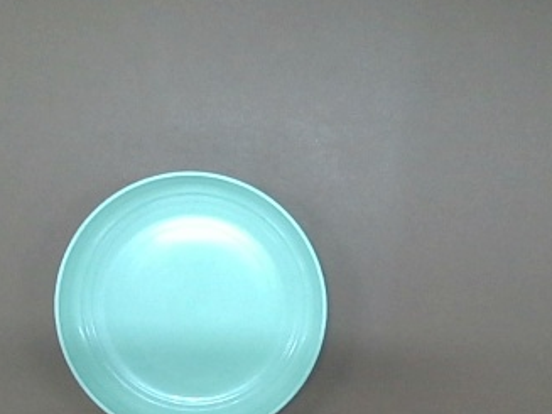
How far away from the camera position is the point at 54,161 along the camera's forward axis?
1.620 feet

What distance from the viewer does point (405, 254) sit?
50.0 centimetres

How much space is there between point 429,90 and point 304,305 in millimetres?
184

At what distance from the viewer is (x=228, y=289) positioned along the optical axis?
0.490m

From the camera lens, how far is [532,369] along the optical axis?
499 mm

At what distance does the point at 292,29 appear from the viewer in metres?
0.504

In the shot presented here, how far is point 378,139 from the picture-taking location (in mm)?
503

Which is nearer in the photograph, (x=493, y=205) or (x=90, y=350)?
(x=90, y=350)

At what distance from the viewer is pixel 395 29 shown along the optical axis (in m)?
0.506

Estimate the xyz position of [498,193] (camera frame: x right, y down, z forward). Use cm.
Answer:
(16.7, -0.9, 50.4)

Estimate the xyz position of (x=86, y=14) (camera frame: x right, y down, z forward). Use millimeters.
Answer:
(-141, -141, 499)

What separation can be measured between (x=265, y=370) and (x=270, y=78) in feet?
0.715

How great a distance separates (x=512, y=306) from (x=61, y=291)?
338 millimetres

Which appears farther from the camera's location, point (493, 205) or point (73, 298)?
point (493, 205)

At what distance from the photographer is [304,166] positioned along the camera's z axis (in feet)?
1.642

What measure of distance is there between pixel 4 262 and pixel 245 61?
237mm

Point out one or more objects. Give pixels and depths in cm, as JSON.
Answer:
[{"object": "empty green plate", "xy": [191, 306], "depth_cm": 48.8}]
